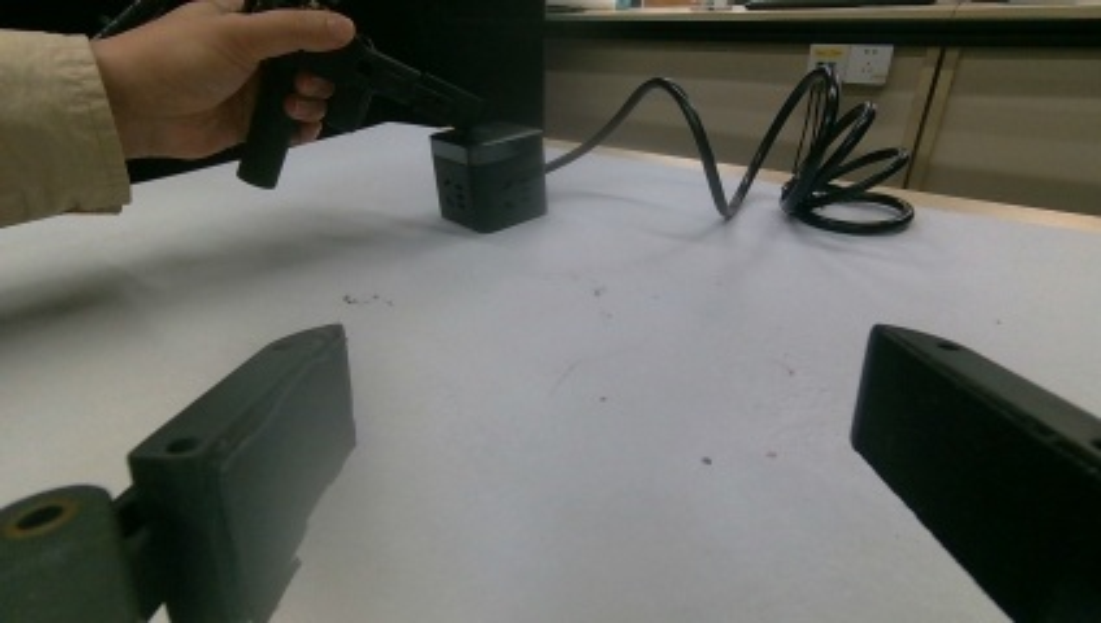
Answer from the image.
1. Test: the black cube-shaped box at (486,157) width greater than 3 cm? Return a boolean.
True
